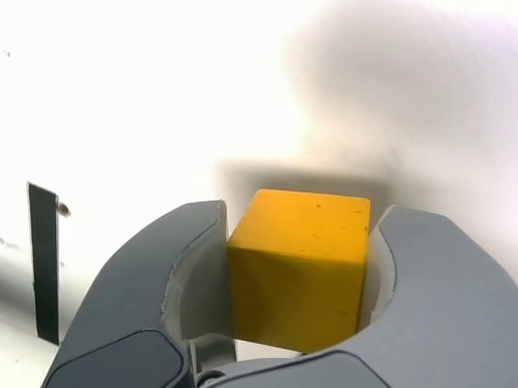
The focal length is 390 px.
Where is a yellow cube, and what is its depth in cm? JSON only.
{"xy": [302, 270], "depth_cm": 10.6}
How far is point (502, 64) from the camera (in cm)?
13.9
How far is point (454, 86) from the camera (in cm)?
14.7
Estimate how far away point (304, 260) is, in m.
0.10
